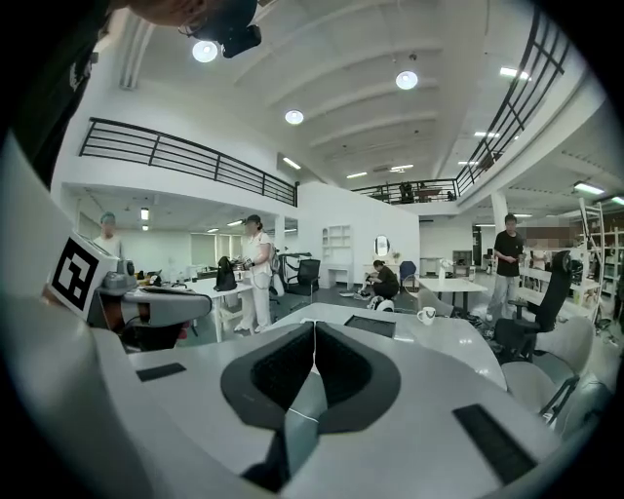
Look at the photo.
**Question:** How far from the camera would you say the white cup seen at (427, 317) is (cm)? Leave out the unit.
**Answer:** 70.0

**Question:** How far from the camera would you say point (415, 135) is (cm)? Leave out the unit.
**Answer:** 471.0

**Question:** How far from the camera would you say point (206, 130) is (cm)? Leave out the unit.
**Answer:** 264.6

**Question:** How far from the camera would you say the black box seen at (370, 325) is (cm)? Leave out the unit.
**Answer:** 69.7

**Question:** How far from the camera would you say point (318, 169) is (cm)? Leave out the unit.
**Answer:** 694.0

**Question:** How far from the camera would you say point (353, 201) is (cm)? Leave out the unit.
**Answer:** 440.0

